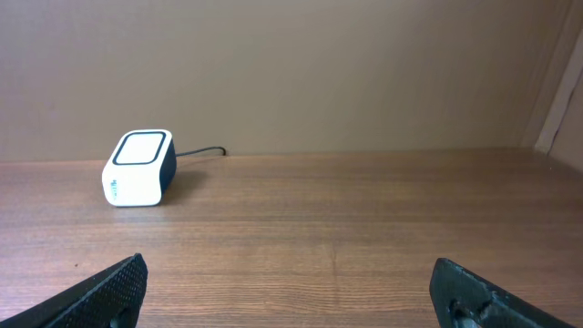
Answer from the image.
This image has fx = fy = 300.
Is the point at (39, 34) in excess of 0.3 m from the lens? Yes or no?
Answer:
yes
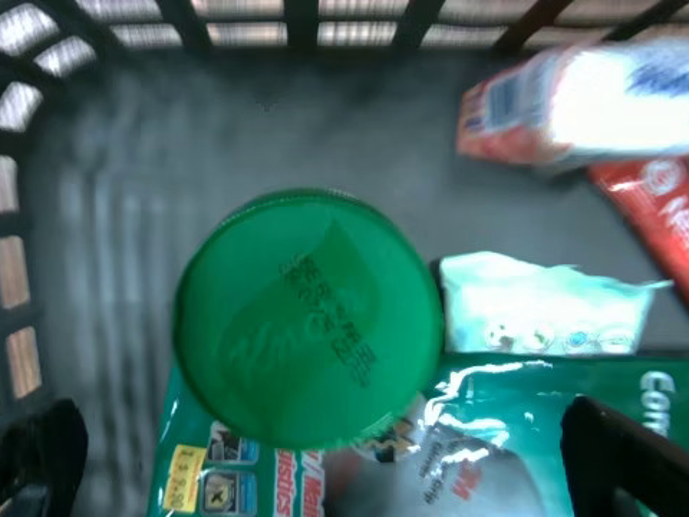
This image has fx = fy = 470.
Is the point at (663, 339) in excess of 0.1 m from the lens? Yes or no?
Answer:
yes
